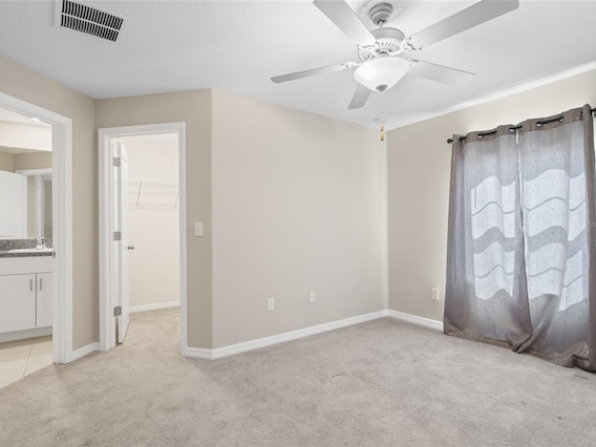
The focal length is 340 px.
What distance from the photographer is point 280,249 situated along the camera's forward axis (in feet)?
11.5

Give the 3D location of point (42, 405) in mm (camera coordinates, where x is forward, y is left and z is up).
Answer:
(2185, 1656, -1179)

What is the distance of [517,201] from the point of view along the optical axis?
317 centimetres

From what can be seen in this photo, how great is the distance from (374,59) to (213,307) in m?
2.32

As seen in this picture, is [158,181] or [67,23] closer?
[67,23]

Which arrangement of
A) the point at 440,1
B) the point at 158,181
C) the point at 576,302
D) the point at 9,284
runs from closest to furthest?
the point at 440,1 < the point at 576,302 < the point at 9,284 < the point at 158,181

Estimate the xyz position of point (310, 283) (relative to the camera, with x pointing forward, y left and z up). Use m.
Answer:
(3.71, -0.13, -0.65)

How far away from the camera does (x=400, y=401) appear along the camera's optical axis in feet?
7.41

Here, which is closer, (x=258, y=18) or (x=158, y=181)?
(x=258, y=18)

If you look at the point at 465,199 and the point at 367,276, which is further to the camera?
the point at 367,276

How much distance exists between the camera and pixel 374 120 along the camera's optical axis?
405 centimetres

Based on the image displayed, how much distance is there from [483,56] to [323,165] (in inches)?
70.1

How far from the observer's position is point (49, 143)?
13.2 ft

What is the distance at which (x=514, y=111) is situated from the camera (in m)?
3.25

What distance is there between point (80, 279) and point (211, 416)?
1841mm

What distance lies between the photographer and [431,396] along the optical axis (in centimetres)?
233

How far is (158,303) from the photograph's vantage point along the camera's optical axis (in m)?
4.80

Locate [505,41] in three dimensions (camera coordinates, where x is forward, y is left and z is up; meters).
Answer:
(2.36, -1.40, 1.23)

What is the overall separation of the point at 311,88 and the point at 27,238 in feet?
12.2

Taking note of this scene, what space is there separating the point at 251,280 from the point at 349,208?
4.99 ft

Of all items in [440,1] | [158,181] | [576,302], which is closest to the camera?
[440,1]

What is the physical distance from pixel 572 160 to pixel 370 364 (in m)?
2.33

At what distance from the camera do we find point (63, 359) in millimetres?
2853
